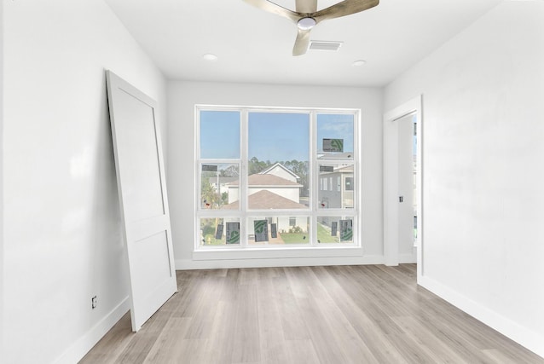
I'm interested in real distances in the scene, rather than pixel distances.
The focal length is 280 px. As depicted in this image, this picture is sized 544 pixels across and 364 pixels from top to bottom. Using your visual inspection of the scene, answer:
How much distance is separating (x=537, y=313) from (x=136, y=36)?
415 cm

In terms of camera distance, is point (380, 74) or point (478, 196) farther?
point (380, 74)

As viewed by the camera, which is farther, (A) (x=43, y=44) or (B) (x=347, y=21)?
(B) (x=347, y=21)

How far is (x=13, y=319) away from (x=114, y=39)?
2.23 meters

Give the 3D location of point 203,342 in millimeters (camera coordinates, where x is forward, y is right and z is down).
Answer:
(2180, -530, 1238)

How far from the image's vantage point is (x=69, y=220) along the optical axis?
1856 mm

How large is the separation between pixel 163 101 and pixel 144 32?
116 centimetres

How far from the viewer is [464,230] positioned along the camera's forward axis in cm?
272

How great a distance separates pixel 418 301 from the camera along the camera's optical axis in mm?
2951

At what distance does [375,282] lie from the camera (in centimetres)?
352

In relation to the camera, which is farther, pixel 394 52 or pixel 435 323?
pixel 394 52

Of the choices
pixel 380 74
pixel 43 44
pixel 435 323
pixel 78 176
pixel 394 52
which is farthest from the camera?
pixel 380 74

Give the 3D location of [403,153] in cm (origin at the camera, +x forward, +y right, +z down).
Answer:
(445, 208, -45)

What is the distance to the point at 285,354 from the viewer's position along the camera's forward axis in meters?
2.01

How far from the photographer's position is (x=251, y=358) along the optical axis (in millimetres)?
1965

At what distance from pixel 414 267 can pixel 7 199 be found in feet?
15.0

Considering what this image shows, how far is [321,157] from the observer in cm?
444

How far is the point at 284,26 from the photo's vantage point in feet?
8.66

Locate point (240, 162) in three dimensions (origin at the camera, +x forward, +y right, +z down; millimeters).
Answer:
(4257, -483, -297)

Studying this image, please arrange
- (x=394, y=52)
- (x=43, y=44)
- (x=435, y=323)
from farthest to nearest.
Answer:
(x=394, y=52)
(x=435, y=323)
(x=43, y=44)

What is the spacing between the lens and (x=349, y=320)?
8.29 ft

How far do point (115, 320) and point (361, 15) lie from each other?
3452mm

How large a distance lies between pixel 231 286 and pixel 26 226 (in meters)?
2.27
